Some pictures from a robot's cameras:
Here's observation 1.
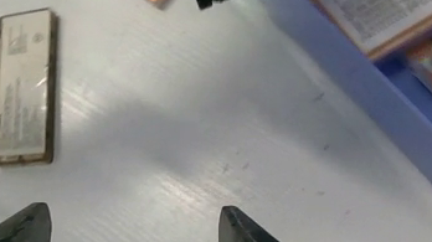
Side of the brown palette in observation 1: left.
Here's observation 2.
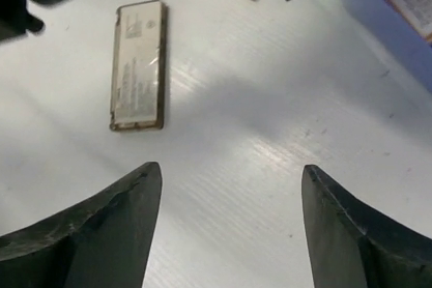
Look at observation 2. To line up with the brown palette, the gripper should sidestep left.
